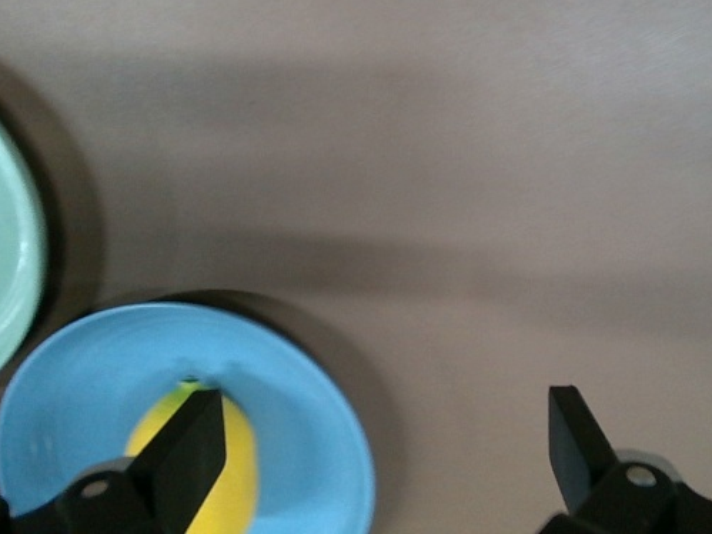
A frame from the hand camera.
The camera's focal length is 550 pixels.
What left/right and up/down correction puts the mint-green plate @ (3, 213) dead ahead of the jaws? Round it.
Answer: The move is 8 in left and 1 in up.
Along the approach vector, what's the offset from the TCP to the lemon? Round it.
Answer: Roughly 3 in.
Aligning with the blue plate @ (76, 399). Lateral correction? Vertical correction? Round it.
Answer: Shift it 7 in left and 3 in down.
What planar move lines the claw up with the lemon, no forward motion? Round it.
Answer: Move 3 in left and 4 in down to align with the lemon.
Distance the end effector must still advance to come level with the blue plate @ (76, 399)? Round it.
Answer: Roughly 5 in.
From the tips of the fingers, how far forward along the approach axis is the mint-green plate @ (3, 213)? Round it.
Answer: 5 in more.
